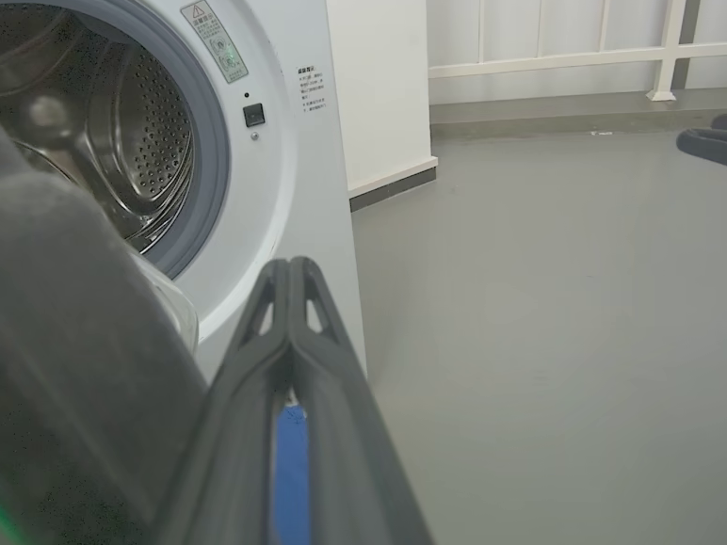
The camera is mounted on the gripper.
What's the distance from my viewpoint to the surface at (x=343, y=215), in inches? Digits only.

22.5

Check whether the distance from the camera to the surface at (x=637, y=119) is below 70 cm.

No.

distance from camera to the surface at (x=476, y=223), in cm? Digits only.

120.8

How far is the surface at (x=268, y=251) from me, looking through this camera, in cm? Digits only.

53.3

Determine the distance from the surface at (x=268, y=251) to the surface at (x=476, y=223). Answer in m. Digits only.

0.789

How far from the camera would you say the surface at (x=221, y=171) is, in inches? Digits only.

18.9

